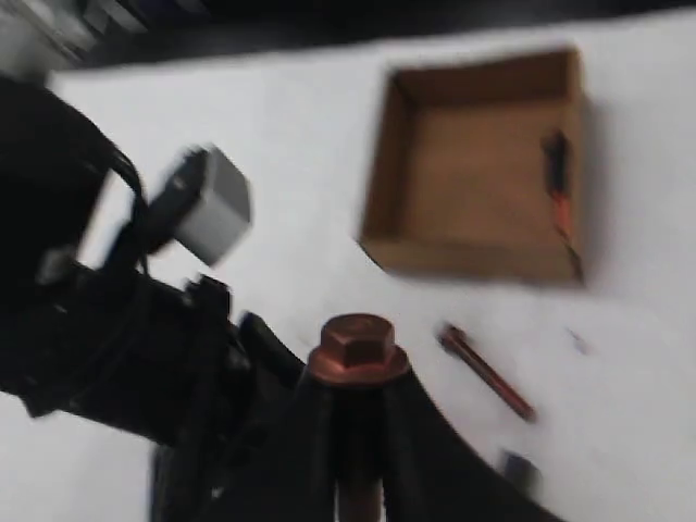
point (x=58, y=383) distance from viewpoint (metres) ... 0.23
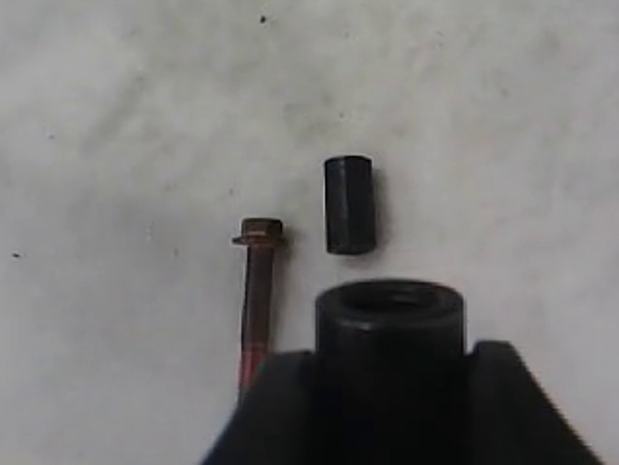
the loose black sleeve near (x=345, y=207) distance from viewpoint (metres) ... 0.35
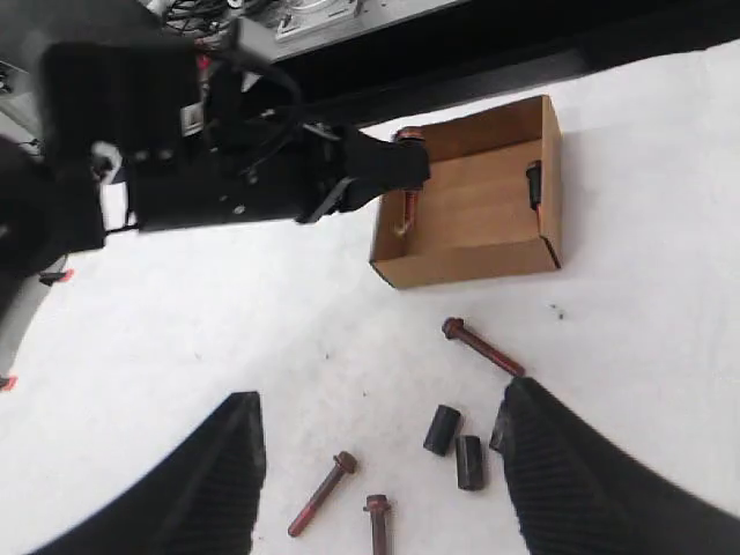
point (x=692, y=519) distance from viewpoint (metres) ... 0.07
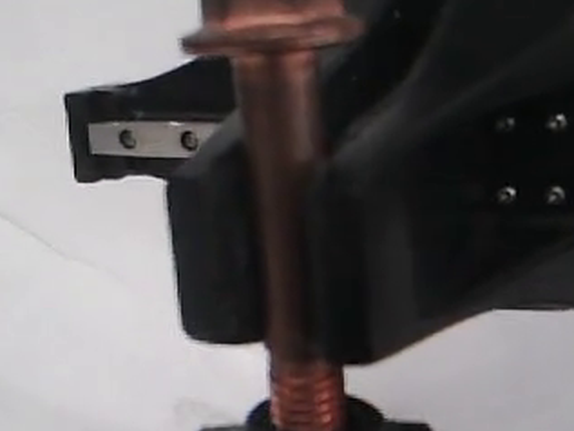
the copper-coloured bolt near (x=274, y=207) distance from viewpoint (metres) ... 0.10
